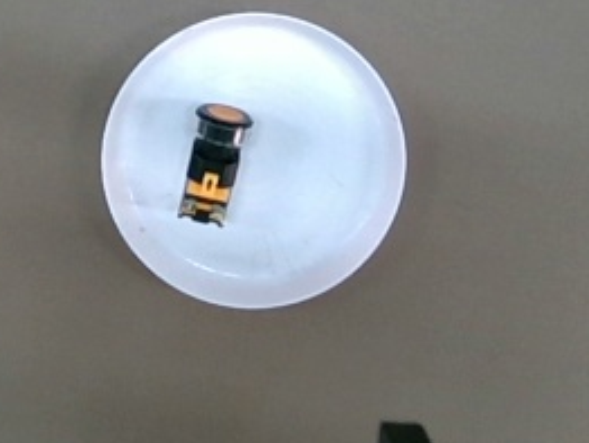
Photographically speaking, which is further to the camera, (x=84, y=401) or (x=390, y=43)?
(x=84, y=401)

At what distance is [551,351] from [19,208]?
35.8cm

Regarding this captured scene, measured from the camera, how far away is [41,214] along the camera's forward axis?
0.552 m

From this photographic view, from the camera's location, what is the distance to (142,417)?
59.5 cm

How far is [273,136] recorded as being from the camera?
542 millimetres

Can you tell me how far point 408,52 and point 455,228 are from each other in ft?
0.382

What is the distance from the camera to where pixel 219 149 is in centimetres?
52.3

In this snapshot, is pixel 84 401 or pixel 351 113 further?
pixel 84 401

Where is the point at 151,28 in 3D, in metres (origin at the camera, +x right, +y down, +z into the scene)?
(-0.088, -0.119, 0.523)

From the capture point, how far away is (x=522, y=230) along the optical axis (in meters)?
0.575

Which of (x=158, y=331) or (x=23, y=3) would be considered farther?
(x=158, y=331)

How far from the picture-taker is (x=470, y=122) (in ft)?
1.815

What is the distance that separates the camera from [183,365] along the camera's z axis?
1.925ft

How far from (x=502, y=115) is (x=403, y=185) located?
7.5cm

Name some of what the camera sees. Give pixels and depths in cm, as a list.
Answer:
- plate (327,203): 55.6 cm

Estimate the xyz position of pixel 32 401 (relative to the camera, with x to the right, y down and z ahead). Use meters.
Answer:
(-0.178, 0.121, 0.587)

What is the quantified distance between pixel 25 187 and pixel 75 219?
38 mm

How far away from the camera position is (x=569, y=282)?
0.587 m
